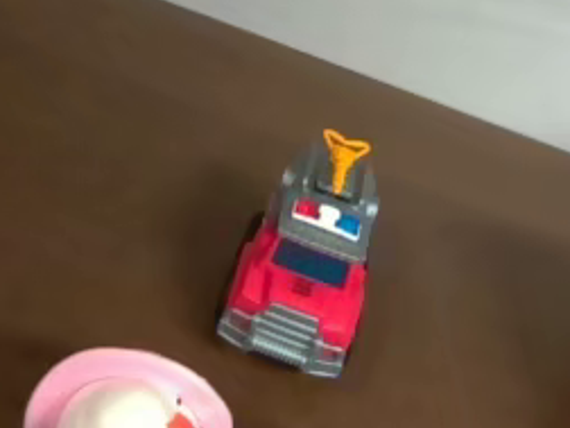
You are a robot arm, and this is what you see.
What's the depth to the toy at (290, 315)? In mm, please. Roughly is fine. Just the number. 307
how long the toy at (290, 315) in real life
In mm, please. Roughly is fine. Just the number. 108
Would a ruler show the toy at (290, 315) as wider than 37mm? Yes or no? yes
